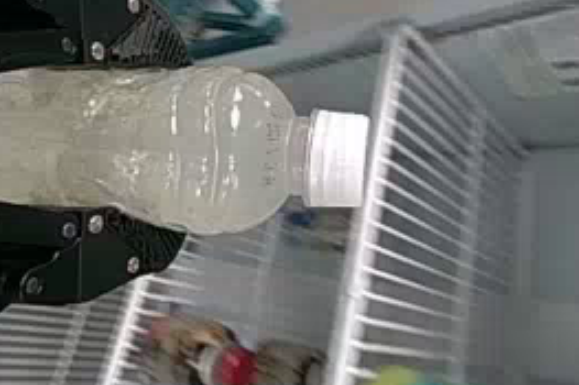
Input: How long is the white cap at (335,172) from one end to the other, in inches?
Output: Around 1.1 inches, longest side.
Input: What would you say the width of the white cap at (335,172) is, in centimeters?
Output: Around 1.7 centimeters across.
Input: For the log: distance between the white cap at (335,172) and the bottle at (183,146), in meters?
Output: Just about 0.045 meters.
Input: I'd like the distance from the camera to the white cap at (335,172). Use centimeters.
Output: Its depth is about 14.5 centimeters.
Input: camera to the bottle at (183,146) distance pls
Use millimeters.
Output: Looks like 132 millimeters.
